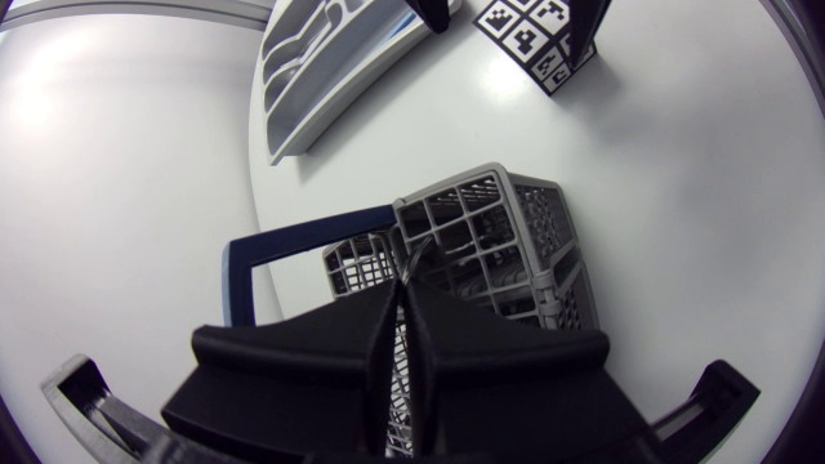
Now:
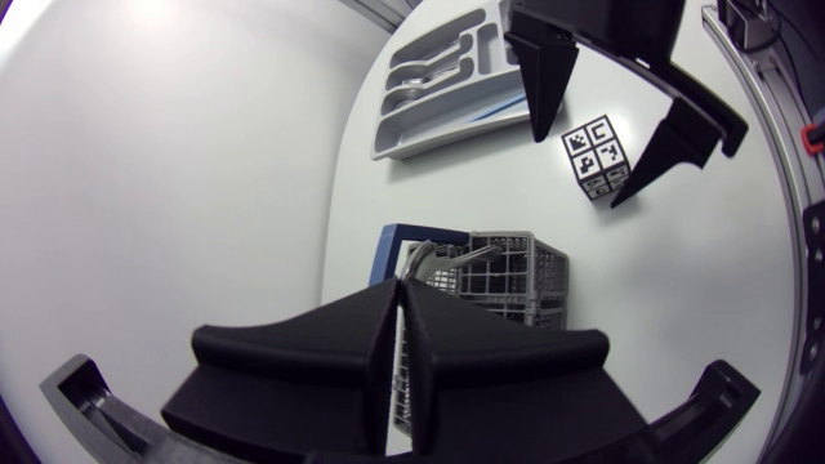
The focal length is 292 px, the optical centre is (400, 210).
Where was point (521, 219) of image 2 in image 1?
[468, 156]
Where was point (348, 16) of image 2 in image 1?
[221, 33]
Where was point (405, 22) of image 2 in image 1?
[273, 12]
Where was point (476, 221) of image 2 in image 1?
[408, 183]
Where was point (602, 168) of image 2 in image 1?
[550, 35]
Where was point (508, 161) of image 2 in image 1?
[422, 94]
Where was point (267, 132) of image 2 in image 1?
[168, 184]
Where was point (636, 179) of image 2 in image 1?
moved
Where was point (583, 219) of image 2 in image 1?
[553, 126]
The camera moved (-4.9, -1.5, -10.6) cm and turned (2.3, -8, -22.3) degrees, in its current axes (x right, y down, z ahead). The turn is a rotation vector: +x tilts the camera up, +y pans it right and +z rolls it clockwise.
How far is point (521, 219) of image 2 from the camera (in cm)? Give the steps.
Match in image 1: (468, 156)
Lens distortion: small
Corrected for the turn = (468, 156) rotated by (-2.3, 8, 22.3) degrees = (525, 205)
Disparity in y = 205 − 219 = -14 px
Pixels from centre = 205 − 210 = -5 px
Depth = (focal length × move down − pixels from centre × move ahead) / disparity = (292 × (-1.5) − (-5) × (-10.6)) / (-14) = (-438 − 53) / (-14) = -491 / (-14) = 35.1 cm
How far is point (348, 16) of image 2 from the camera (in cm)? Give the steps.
Match in image 1: (221, 33)
Lens distortion: too large to triangulate
Estimated depth ≈ 98.5 cm
